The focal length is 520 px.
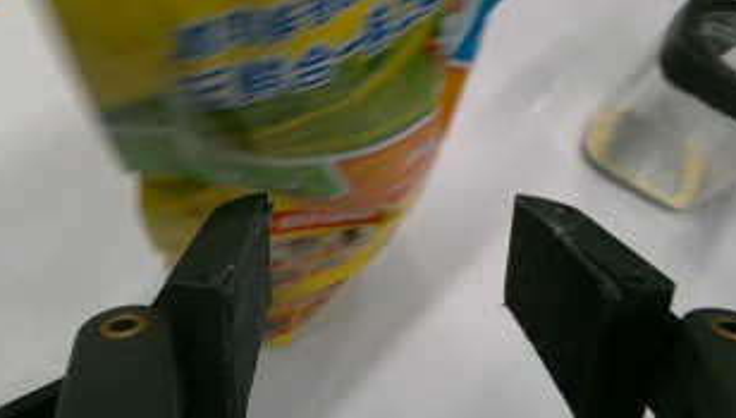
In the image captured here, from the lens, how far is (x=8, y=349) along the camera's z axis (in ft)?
0.59

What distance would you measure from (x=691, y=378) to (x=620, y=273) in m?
0.02

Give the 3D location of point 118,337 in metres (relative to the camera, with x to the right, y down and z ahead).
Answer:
(-0.032, 0.017, 0.065)

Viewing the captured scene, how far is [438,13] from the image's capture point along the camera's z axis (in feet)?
0.29

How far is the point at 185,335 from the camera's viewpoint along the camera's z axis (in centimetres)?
7.1

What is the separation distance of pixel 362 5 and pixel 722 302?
0.29 m

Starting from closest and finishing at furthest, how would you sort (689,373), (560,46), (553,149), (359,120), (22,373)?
1. (689,373)
2. (359,120)
3. (22,373)
4. (553,149)
5. (560,46)

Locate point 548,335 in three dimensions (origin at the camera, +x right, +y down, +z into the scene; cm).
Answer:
(3.1, 2.2, 9.2)

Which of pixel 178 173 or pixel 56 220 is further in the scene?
pixel 56 220

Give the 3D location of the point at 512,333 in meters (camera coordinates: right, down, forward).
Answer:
(0.065, 0.056, 0.237)

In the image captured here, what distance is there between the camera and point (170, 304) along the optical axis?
70mm

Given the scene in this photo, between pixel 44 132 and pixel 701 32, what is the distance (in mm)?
311

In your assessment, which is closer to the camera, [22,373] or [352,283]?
[22,373]

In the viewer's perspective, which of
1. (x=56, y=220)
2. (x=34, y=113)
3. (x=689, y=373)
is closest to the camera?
(x=689, y=373)

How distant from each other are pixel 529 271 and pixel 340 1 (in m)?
0.06

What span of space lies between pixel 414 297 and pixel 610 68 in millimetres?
237

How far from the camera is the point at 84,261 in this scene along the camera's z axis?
0.671 feet

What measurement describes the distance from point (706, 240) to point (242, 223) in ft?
0.98

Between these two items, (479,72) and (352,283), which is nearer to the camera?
(352,283)

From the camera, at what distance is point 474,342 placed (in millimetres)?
229

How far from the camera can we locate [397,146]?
0.10 meters

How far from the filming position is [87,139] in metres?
0.23

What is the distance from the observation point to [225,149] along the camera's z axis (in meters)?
0.08
